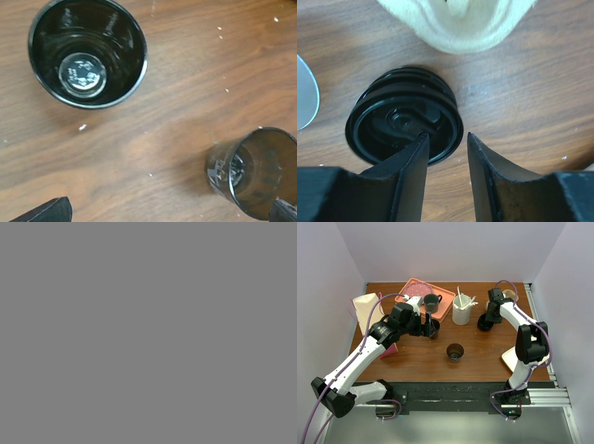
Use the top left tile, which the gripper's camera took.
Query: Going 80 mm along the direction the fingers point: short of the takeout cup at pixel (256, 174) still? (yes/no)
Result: yes
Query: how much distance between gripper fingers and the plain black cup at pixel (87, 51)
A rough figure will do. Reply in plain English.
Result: roughly 247 mm
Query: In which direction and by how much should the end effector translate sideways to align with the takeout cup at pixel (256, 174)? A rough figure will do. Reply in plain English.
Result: From here, 91 mm to the right.
